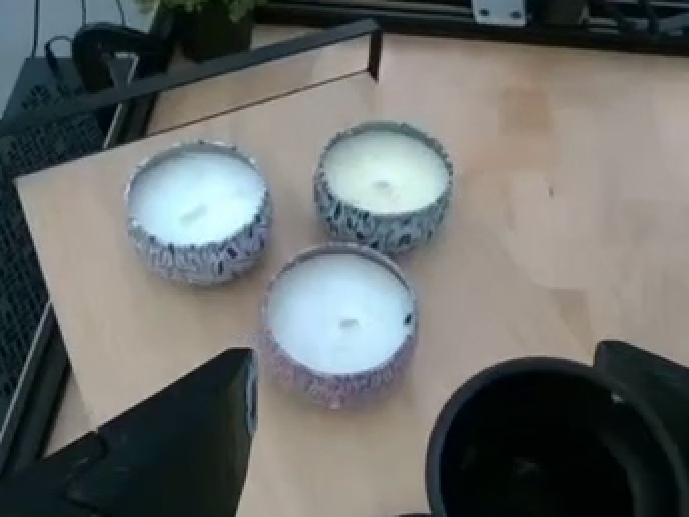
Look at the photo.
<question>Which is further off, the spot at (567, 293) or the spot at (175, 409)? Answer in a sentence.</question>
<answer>The farther one is the spot at (567, 293).</answer>
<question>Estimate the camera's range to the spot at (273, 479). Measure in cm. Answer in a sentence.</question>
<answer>I'd estimate 24.1 cm.</answer>
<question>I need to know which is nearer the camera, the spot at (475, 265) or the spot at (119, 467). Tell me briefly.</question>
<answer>Closer: the spot at (119, 467)</answer>
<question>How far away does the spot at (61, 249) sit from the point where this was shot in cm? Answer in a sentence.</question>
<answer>It's roughly 29.5 cm from the lens.</answer>
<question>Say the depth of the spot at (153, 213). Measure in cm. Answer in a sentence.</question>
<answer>It's 27.1 cm away.</answer>
